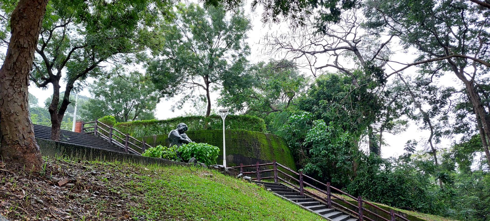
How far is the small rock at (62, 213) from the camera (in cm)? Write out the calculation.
Opposite edges: (53, 212), (70, 214)
Physical size ≈ 21.5 cm
Apparent size = √((70 − 53)² + (214 − 212)²) = 17 px
Focal length ≈ 280 px
Depth = focal length × physical size ÷ apparent size = 280 × 21.5 ÷ 17 = 354.1 cm
